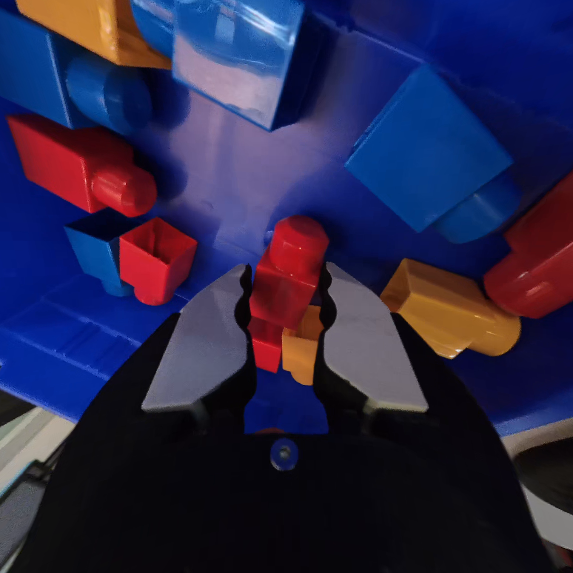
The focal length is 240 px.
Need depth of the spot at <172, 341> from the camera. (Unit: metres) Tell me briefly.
The distance between the lens and the spot at <172, 341> is 0.08 m.
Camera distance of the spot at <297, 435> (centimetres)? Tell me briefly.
From where the picture was taken, the spot at <297, 435> is about 5 cm away.
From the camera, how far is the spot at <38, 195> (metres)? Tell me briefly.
The z-distance from the camera to the spot at <38, 195> is 0.14 m.
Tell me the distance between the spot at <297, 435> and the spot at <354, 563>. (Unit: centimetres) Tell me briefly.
A string stretched from the spot at <297, 435> to the spot at <354, 563> would measure 2 cm.
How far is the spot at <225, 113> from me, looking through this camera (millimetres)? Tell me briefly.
The spot at <225, 113> is at a depth of 112 mm.
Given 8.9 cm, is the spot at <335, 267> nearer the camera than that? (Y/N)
N
